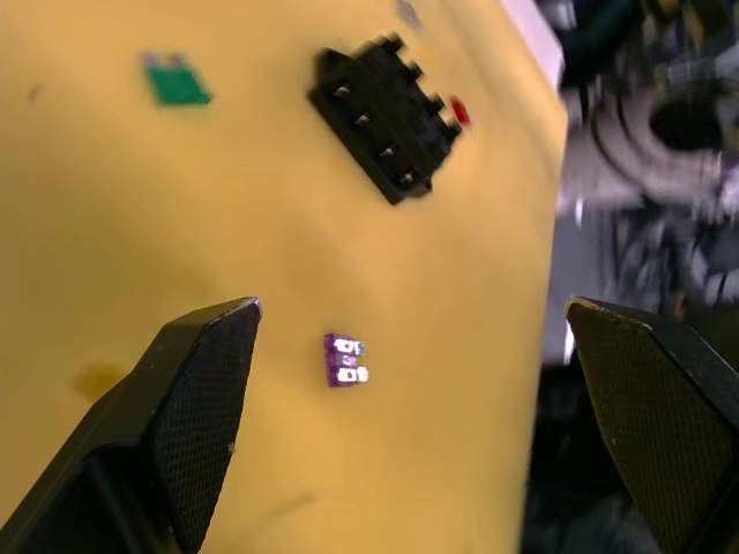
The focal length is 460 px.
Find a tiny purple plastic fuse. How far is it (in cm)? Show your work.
Position in the image: (344, 372)
Opposite edges: (343, 334), (348, 386)
Size in pixels = √((348 - 343)² + (386 - 334)²) = 52 px
Physical size ≈ 1.7 cm
Depth = focal length × physical size / size in pixels = 460 × 1.7 / 52 = 15.0 cm
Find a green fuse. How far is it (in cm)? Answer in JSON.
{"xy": [178, 87], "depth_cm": 14.4}
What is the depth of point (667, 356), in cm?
6.9
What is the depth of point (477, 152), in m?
0.283
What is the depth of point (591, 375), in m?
0.092
